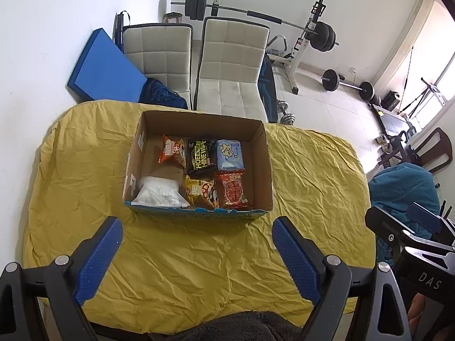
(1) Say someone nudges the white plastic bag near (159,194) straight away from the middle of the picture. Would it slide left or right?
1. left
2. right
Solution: 1. left
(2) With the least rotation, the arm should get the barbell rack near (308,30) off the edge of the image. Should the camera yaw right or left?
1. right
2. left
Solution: 2. left
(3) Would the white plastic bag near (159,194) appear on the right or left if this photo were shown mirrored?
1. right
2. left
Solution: 1. right
